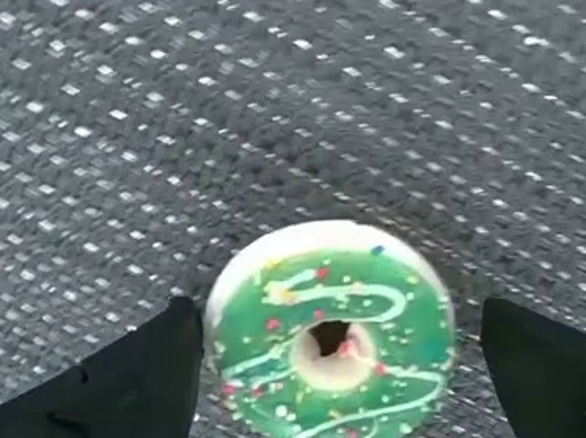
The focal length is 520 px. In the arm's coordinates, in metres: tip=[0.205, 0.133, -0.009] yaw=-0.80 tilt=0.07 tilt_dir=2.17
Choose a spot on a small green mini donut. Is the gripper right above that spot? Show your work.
Small green mini donut: pixel (330, 316)
Spot straight below the gripper: (346, 318)
Offset right in the image ≈ -0.003 m
Offset up in the image ≈ 0.010 m
Image right, in the arm's axes = (cos(yaw), sin(yaw)) = (cos(-0.80), sin(-0.80)) = (0.697, -0.717)
Image up, in the arm's axes = (-sin(yaw), cos(yaw)) = (0.717, 0.697)
Move = offset right × image right + offset up × image up = -0.003 × (0.697, -0.717) + 0.010 × (0.717, 0.697) = (0.005, 0.009) m
Goal = tip + move = (0.205, 0.133) + (0.005, 0.009) = (0.210, 0.142) m
Length of the move = √(0.005² + 0.009²) = 0.010 m
Lined up (within 0.02 m)? 0.010 < 0.02, so yes
